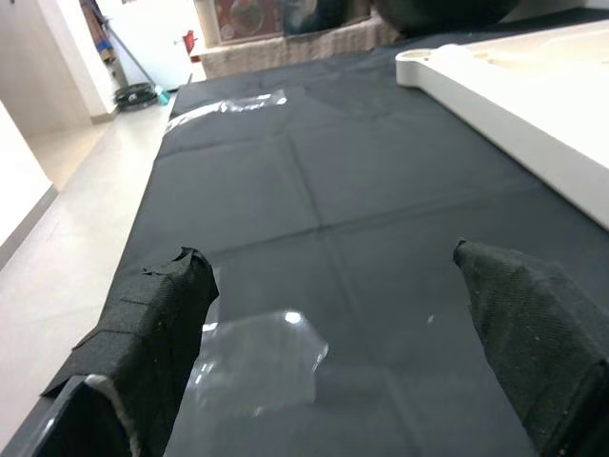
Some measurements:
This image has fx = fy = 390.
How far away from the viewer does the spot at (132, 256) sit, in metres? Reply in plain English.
The spot at (132, 256) lies at roughly 0.286 m from the camera.
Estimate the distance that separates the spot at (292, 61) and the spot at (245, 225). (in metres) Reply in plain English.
The segment joining the spot at (292, 61) and the spot at (245, 225) has a length of 0.815 m.
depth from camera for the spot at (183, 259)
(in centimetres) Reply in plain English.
In camera coordinates, the spot at (183, 259) has a depth of 9.2 cm.
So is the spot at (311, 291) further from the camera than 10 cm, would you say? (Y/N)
Y
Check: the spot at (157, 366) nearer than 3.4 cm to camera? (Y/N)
N
